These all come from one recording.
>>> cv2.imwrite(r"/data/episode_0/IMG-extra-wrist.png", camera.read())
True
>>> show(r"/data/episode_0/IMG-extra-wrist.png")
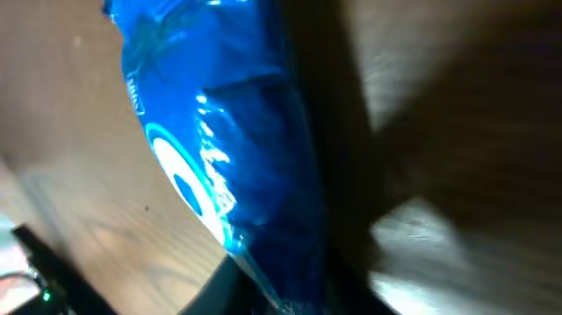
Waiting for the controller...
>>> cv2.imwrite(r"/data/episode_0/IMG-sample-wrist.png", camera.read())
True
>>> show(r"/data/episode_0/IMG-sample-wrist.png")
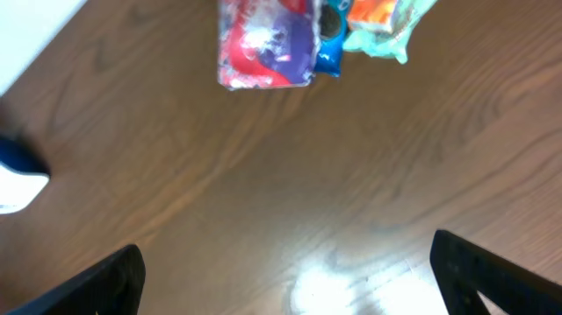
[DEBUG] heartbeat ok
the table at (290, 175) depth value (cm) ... 39.8
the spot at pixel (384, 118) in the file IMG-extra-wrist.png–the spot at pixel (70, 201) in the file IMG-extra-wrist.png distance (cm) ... 28.4
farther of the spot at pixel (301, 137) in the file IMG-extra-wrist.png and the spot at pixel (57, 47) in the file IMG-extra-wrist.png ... spot at pixel (57, 47) in the file IMG-extra-wrist.png
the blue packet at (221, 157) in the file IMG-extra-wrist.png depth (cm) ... 5.9
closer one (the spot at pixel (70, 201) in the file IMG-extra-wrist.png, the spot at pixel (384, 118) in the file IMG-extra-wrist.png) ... spot at pixel (384, 118) in the file IMG-extra-wrist.png
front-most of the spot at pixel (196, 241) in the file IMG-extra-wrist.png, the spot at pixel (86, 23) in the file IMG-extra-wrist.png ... spot at pixel (86, 23) in the file IMG-extra-wrist.png
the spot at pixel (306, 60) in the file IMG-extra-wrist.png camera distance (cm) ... 6.9
